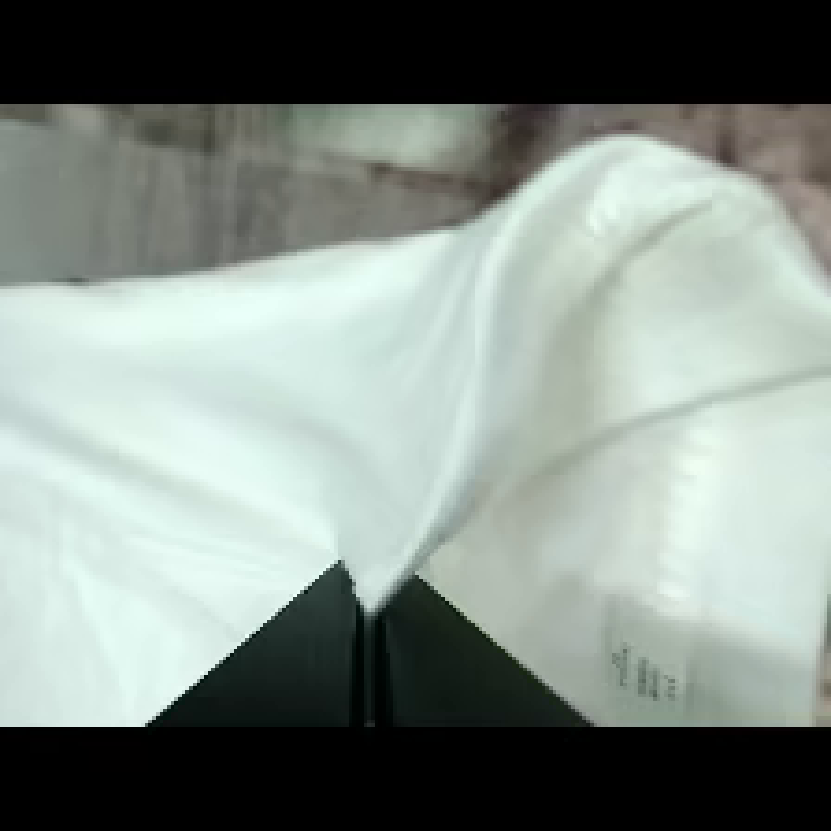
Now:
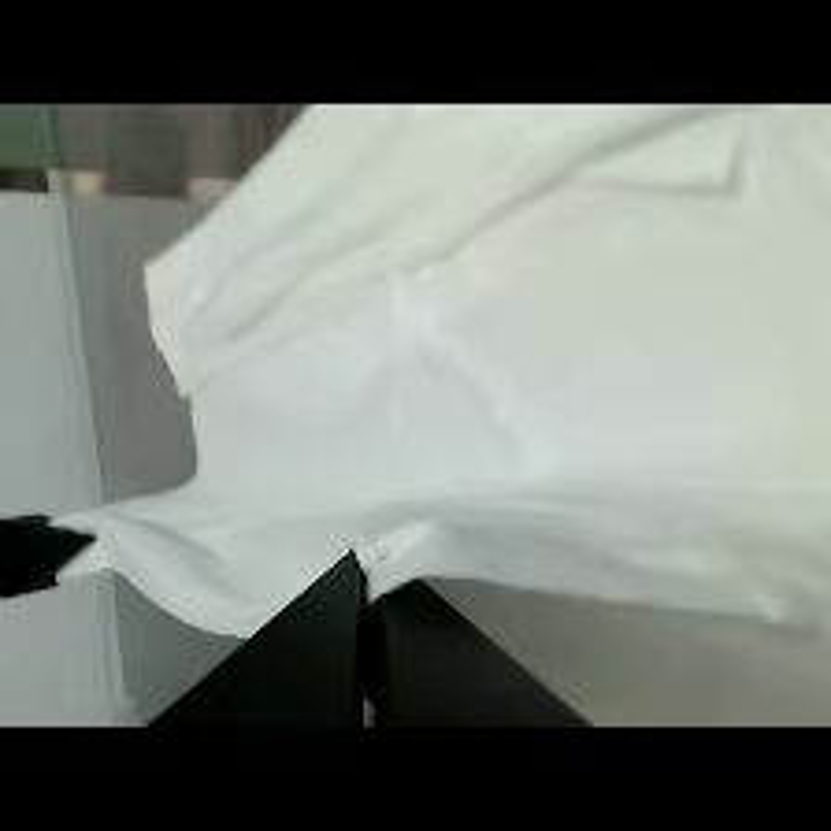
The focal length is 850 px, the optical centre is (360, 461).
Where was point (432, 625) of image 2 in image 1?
on the gripper
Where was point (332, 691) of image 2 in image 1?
on the gripper
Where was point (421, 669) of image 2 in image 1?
on the gripper
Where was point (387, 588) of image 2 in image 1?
moved
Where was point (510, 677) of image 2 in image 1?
on the gripper
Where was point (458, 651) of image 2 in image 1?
on the gripper
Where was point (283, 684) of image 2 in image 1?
on the gripper
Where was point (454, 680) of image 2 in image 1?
on the gripper
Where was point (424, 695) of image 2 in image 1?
on the gripper
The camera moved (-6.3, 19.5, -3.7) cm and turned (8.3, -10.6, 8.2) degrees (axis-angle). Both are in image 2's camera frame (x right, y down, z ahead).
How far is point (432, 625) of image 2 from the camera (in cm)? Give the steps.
In image 1: it moves with the camera, so can't triangulate
Depth by eye ≈ 15.4 cm
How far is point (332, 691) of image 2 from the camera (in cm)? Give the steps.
In image 1: it moves with the camera, so can't triangulate
Depth by eye ≈ 13.3 cm
